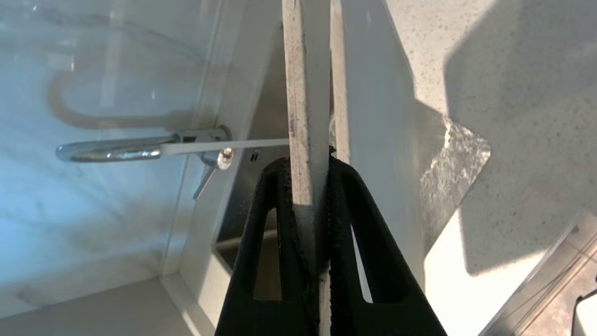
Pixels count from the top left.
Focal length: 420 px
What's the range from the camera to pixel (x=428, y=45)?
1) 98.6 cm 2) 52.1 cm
2
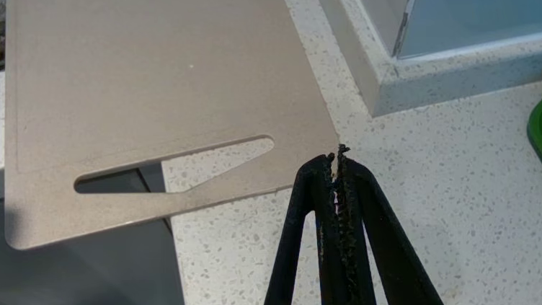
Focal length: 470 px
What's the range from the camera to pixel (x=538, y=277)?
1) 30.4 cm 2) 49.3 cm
1
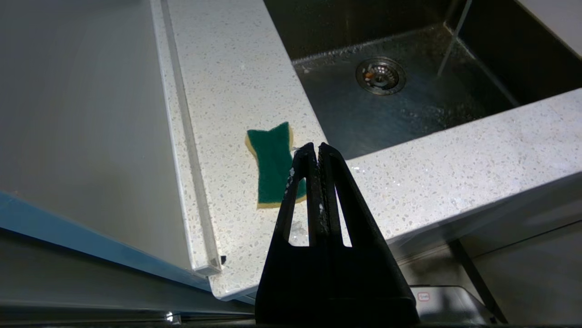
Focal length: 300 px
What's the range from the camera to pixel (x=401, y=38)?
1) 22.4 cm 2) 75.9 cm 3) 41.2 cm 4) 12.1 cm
2
